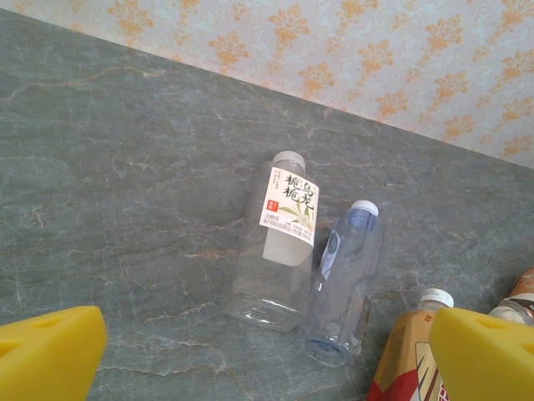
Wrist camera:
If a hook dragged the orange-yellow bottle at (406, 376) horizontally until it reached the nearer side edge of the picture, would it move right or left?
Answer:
Right.
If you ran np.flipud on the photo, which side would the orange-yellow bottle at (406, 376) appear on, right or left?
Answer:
Right.
